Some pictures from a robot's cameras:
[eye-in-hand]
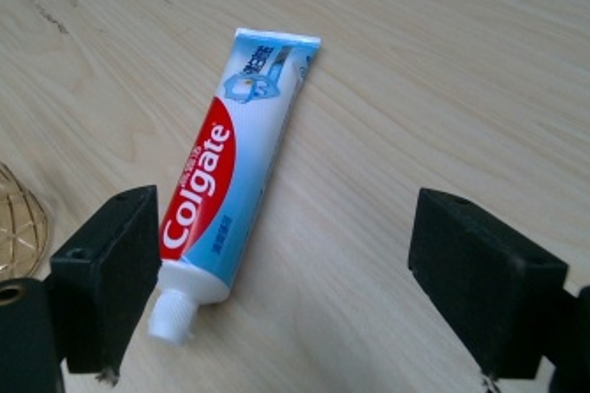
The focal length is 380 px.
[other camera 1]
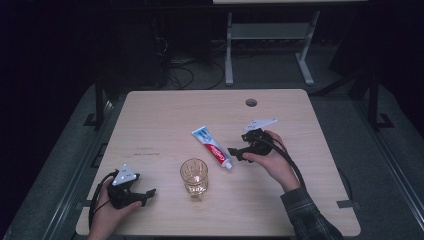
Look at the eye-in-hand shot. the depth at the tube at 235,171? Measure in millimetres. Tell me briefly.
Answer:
The tube at 235,171 has a depth from the camera of 177 millimetres.
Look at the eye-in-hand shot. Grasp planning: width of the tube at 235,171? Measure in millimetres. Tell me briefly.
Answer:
Side to side, the width of the tube at 235,171 is about 39 millimetres.
